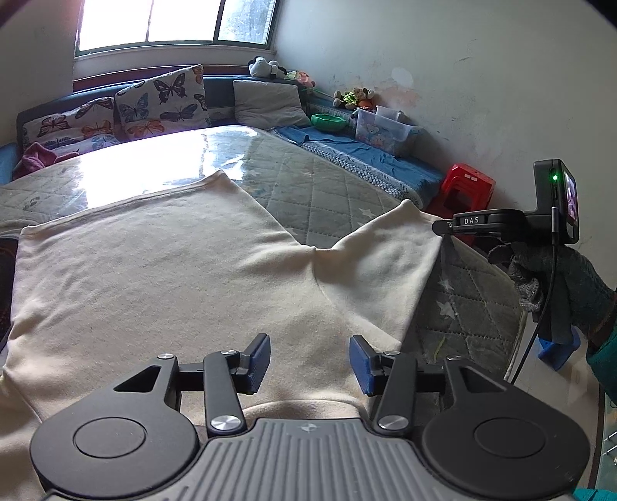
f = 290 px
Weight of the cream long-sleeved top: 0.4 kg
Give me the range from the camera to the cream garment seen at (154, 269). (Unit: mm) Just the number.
218
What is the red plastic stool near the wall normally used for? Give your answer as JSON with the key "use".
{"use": "sitting on"}
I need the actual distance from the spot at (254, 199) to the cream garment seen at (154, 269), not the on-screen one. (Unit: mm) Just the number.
149
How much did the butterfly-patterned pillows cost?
I can't tell what the pillows cost from the photo.
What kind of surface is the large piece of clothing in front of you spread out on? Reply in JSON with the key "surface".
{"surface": "a grey quilted bed cover"}
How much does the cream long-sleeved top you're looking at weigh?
The cream long-sleeved top weighs 0.4 kg.
